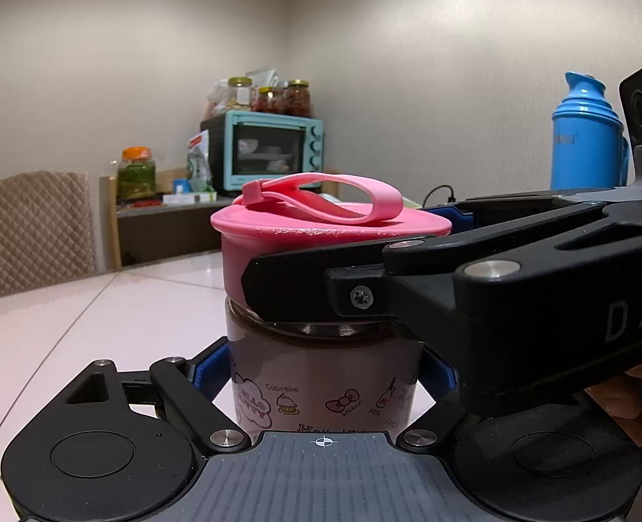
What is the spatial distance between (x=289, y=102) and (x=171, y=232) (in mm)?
689

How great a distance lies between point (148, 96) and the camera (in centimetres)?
104.1

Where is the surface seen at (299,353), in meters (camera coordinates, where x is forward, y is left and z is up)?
(0.091, 0.006, -0.026)

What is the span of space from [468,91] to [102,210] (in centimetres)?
129.3

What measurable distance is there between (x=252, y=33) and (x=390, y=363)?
161.9 cm

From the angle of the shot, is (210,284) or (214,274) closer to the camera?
(210,284)

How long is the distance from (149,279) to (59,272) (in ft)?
2.363

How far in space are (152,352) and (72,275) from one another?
0.907 m

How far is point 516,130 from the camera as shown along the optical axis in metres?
0.782

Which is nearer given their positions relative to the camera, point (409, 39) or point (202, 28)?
point (409, 39)

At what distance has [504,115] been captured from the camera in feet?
2.610

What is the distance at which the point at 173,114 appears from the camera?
3.713 feet

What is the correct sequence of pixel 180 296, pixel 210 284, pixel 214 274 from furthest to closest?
pixel 214 274 → pixel 210 284 → pixel 180 296

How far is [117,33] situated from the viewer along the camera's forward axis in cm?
86.1

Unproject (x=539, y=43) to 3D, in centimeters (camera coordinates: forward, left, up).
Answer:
(64.5, -64.3, 64.3)

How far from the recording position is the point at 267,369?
96 millimetres

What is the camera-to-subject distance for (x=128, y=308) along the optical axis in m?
0.350

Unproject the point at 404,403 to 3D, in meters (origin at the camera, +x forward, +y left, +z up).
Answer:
(0.108, -0.030, -0.051)

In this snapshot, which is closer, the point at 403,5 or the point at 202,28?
the point at 403,5

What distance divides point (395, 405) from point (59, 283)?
0.535 meters

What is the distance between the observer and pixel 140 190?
39.46 inches

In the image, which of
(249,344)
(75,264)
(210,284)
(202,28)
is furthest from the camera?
(202,28)

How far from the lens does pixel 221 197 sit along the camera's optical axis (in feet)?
3.633
